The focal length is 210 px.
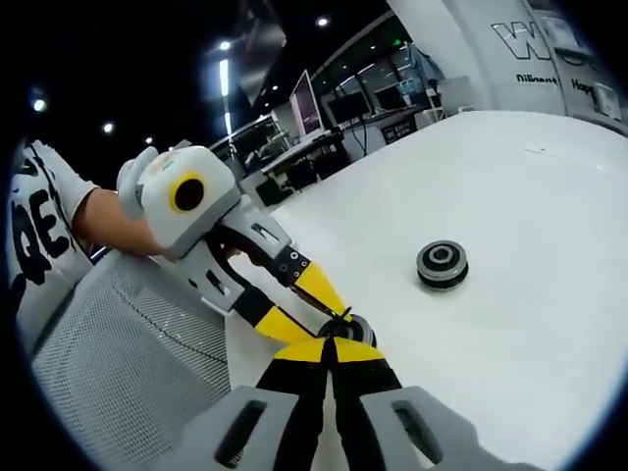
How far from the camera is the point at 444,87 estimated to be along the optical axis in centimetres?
148.1

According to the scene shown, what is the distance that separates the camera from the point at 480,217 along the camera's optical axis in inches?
6.85

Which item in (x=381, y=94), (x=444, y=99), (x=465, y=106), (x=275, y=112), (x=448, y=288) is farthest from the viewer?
(x=275, y=112)

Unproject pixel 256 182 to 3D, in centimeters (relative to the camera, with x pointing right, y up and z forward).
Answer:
(-120.9, 108.1, 355.0)

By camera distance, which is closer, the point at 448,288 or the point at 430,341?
the point at 430,341

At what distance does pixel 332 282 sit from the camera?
0.210 m

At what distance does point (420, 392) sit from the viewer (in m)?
0.050

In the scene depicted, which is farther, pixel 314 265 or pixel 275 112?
pixel 275 112

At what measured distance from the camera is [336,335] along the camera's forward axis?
13.0 centimetres

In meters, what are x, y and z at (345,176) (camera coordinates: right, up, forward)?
(0.059, 0.166, 0.511)

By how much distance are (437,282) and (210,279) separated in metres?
0.166

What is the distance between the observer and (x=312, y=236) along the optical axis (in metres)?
0.313

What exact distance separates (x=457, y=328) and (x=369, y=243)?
0.142 meters

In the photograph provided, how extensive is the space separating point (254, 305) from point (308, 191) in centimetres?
45.7

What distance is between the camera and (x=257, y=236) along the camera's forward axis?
0.150m

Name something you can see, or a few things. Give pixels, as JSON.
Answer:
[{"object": "shirt", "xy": [39, 226]}]

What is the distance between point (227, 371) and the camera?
0.593 ft

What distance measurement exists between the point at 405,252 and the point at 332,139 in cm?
62.0
